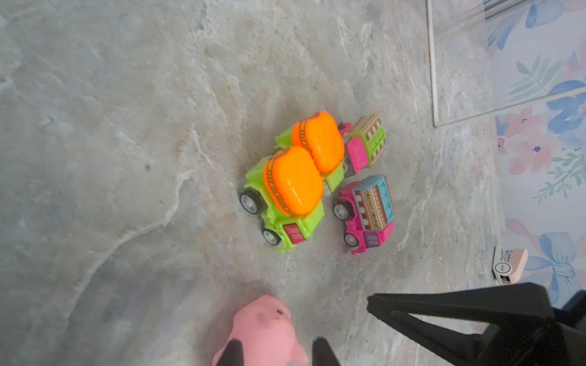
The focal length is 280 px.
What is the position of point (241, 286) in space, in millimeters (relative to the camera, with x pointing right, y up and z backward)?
(-28, -50, -143)

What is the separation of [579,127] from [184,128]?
79.3 centimetres

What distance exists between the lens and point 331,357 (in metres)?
0.08

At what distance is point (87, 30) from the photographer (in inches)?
4.28

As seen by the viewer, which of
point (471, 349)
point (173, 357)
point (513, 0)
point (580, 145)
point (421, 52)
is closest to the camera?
point (173, 357)

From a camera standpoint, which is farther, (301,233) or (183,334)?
(301,233)

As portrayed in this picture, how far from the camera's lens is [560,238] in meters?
0.60

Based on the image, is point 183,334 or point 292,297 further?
point 292,297

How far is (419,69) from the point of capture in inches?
14.10

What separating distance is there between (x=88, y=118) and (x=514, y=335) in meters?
0.21

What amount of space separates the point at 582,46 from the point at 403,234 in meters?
0.66

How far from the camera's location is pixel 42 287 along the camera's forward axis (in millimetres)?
89

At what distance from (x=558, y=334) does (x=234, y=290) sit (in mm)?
144

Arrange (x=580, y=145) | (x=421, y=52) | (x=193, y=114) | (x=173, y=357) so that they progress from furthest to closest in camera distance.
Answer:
(x=580, y=145)
(x=421, y=52)
(x=193, y=114)
(x=173, y=357)

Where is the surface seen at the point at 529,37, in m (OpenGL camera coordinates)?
(0.534, 0.307, -0.676)

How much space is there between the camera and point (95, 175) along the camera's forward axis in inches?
4.10

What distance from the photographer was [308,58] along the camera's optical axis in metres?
0.21

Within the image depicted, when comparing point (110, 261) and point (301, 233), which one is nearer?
point (110, 261)

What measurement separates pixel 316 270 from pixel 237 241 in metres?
0.07

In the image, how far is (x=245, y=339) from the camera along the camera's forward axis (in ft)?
0.40

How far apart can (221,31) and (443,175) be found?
33.0cm

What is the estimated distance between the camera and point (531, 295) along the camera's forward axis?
13.6cm

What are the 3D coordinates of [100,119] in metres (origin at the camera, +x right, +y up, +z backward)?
(-0.077, 0.023, -0.108)
